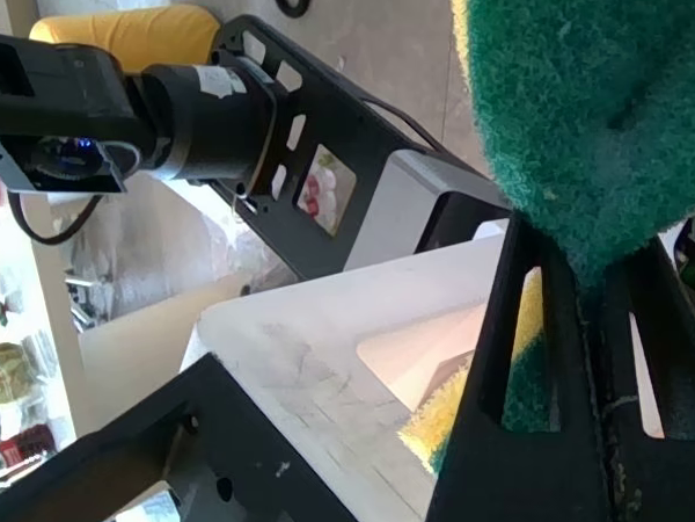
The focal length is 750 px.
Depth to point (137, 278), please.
3.735 metres
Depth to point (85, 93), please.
0.511 metres
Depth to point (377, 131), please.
0.543 metres
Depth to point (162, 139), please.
0.564 metres
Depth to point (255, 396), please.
0.277 metres
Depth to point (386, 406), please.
0.293 metres
